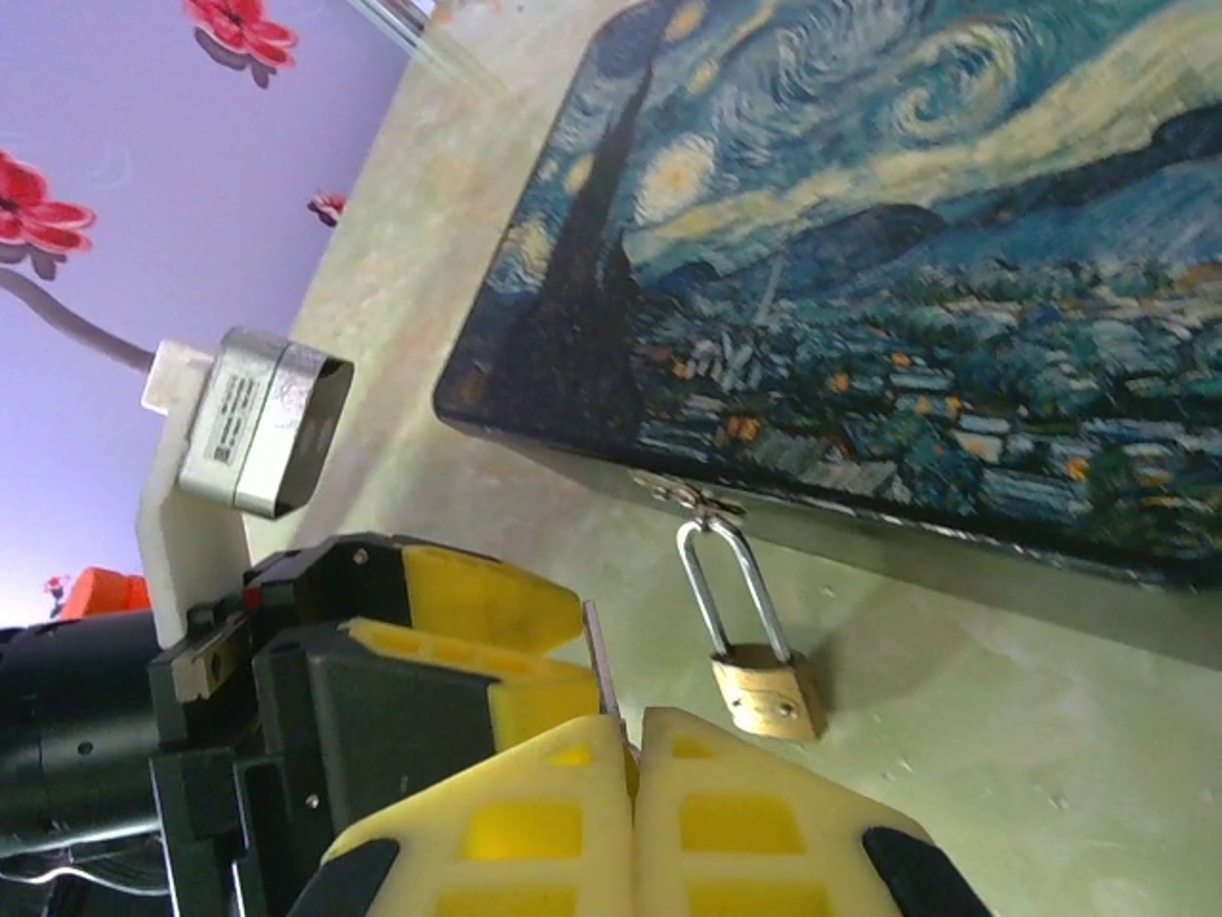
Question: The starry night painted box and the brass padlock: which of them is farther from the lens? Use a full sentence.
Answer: From the camera's viewpoint, the farther of the starry night painted box and the brass padlock is the brass padlock.

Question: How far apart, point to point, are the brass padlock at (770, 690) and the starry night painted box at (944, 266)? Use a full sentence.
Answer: Between the brass padlock at (770, 690) and the starry night painted box at (944, 266), the distance is 12.6 cm.

